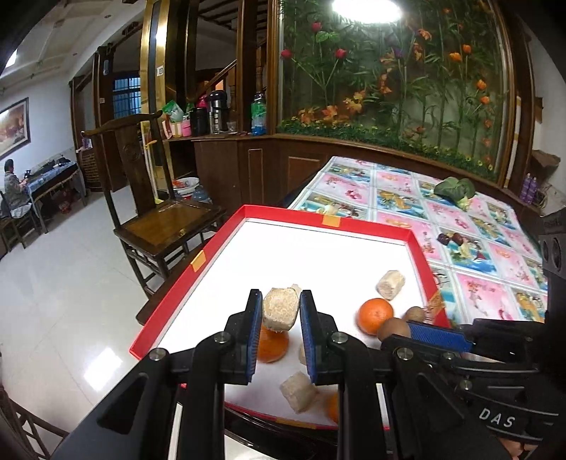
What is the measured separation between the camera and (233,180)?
1557 mm

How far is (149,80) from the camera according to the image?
1.362 meters

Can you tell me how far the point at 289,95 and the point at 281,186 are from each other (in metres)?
0.706

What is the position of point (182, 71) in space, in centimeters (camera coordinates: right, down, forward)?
(-94.1, -160.5, 146.1)

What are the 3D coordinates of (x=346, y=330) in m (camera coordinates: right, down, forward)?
(0.060, 0.083, 0.180)

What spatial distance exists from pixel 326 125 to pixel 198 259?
1.403 meters

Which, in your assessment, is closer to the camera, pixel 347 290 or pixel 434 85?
pixel 347 290

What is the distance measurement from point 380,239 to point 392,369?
0.264 m

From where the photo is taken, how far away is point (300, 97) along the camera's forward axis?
1298 millimetres

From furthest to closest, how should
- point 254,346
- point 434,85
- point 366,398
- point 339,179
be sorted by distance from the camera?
point 434,85
point 339,179
point 254,346
point 366,398

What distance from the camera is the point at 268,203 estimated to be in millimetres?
1723

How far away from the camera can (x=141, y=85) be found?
1.418m

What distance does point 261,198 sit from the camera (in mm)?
1667

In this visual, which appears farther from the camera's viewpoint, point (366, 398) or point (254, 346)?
point (254, 346)

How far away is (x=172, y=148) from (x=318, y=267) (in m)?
2.017

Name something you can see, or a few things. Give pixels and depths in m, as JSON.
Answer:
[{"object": "beige puffed block", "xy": [280, 310], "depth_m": 0.118}, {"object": "wooden chair", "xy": [166, 219], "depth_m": 0.903}, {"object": "green vegetable", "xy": [455, 189], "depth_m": 0.470}, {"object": "red-rimmed white tray", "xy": [354, 226], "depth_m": 0.304}]

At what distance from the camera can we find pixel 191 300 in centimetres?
20.7

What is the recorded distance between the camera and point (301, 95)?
1285 millimetres
